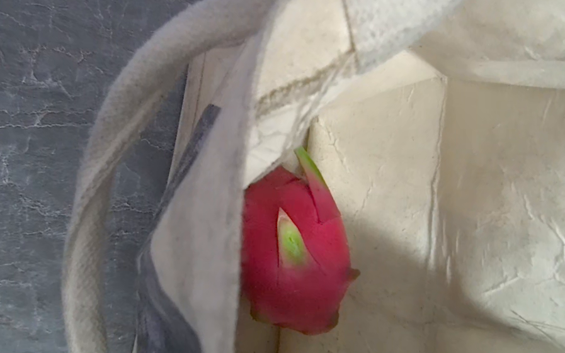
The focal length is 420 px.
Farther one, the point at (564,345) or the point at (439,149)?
The point at (439,149).
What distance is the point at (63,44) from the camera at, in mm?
About 306 mm.
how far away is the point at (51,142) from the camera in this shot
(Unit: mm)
About 293 mm.
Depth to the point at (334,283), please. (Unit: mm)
About 285 mm.
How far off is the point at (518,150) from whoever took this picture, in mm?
About 282 mm.
